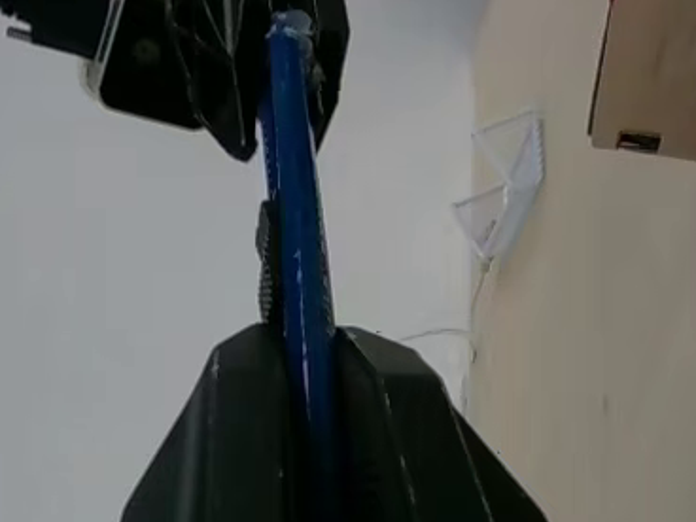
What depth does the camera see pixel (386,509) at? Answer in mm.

64

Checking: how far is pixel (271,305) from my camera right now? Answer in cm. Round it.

9

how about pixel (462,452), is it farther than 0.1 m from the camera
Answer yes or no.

no

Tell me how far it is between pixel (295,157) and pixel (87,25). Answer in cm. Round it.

14

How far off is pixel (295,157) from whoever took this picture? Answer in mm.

104

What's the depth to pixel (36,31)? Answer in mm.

206

